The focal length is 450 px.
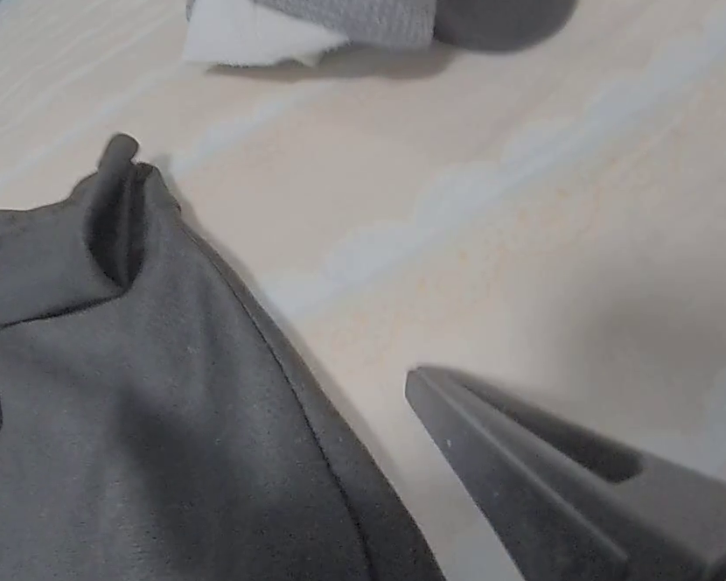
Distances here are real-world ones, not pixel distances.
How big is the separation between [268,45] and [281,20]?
0.54 inches

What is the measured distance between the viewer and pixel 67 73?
0.251 m

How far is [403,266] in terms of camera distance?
12.1 cm

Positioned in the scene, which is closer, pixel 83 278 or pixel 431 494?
pixel 431 494

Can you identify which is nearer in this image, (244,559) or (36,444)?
(244,559)

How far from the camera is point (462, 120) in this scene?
0.137m

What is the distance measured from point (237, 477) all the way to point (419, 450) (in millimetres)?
38

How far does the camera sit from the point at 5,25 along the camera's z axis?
46.6 centimetres

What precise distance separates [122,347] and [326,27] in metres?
0.114

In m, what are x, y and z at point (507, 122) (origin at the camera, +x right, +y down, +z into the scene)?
(0.045, -0.046, 0.132)

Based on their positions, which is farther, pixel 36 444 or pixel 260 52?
pixel 260 52

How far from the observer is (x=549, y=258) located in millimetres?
112

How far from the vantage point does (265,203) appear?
142 millimetres

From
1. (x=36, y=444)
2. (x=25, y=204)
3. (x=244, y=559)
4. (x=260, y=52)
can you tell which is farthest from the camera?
(x=25, y=204)

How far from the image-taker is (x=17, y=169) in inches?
8.03

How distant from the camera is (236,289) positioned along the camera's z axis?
0.404ft

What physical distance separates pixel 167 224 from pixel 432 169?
0.083 m

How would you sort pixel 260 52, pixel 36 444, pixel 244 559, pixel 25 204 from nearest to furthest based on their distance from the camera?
pixel 244 559 < pixel 36 444 < pixel 260 52 < pixel 25 204

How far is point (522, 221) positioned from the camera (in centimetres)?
11.8

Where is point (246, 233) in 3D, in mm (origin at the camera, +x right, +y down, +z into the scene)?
(-36, -17, 139)

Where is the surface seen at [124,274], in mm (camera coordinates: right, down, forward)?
(-73, -2, 129)

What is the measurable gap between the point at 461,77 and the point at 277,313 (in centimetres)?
9.7
